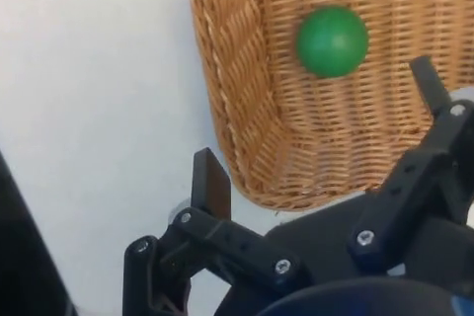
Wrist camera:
Question: Find the true width of the green ball located at <331, 40>.
Answer: 0.044 m

Question: Depth to the wicker basket located at <249, 103>, please.
Answer: 0.408 m

Question: Give me the depth of the green ball located at <331, 40>.
Answer: 0.362 m

